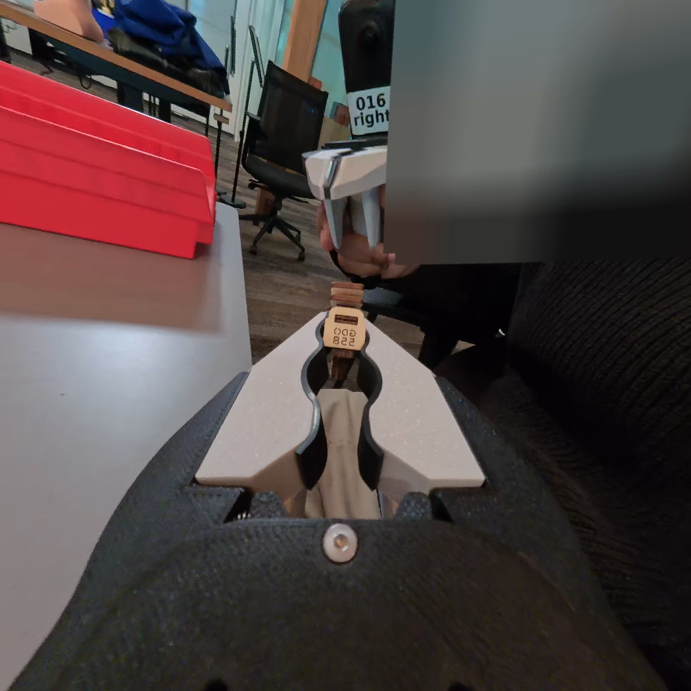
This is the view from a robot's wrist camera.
Camera-to-point at x=231, y=171 range in centimetres? Digits only. Answer: 359.4
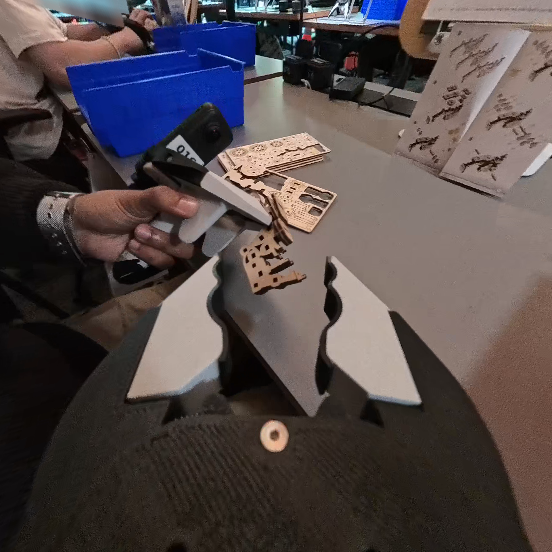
Camera-to-point at x=254, y=73 range in centimetres? Digits only. Answer: 77.7
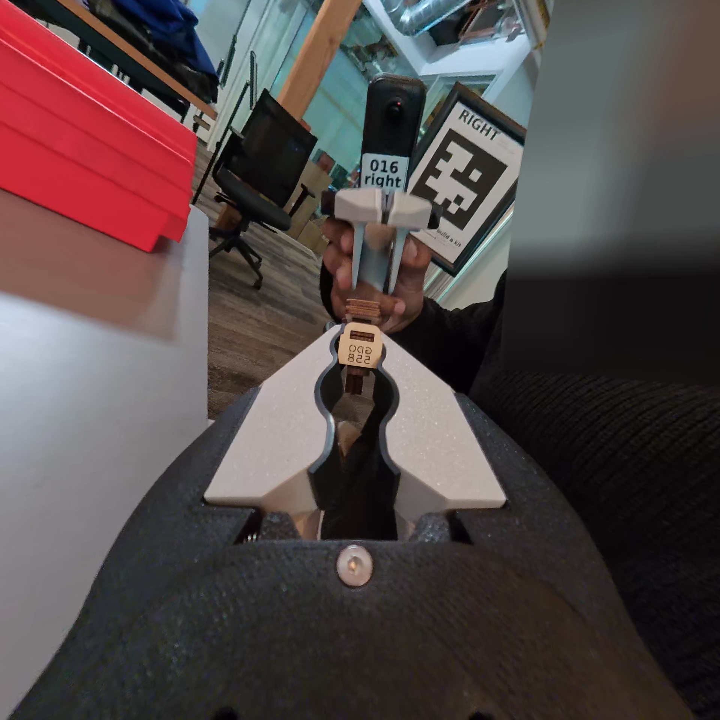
Camera-to-point at x=425, y=39 range in centimetres? Digits only. Answer: 333.2
